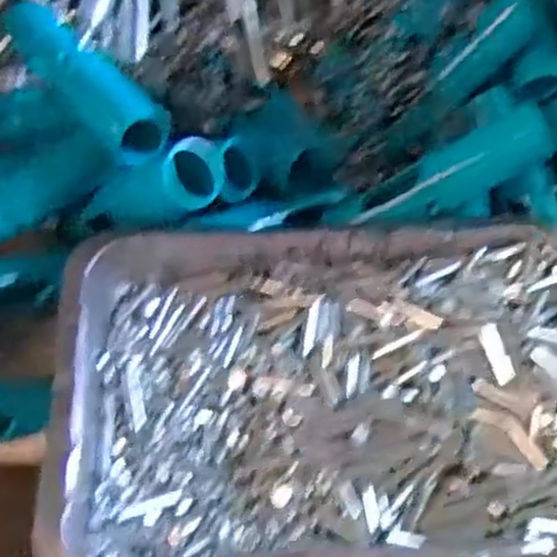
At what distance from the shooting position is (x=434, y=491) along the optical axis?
32.4 centimetres

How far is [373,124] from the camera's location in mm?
435

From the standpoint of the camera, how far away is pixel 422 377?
0.352m

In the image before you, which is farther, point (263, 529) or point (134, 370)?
point (134, 370)

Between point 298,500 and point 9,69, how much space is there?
304 millimetres

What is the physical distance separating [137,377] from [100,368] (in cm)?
1.7

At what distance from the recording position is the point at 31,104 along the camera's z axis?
43.1 centimetres

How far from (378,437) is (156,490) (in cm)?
9.8

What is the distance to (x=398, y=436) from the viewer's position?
33.8 centimetres

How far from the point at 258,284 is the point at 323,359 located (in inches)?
2.11

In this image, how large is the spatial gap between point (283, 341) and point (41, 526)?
0.451 feet

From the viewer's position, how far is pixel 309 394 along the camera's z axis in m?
0.358

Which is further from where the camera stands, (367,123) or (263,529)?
(367,123)

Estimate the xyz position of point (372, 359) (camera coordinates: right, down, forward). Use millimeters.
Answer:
(44, 38, 363)

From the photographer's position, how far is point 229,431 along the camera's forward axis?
34.7 centimetres

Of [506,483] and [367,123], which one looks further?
[367,123]

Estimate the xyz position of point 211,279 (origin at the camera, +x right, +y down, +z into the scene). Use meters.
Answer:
(-0.033, 0.000, 0.393)

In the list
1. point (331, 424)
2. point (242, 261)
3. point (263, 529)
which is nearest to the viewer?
point (263, 529)

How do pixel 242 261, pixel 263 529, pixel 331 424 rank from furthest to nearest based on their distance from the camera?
pixel 242 261
pixel 331 424
pixel 263 529

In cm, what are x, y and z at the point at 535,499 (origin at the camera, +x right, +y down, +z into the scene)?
(10.7, 9.2, 32.2)

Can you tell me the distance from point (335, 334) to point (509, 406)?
87 millimetres

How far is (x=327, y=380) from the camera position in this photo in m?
0.361

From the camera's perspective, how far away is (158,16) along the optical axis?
1.609 feet
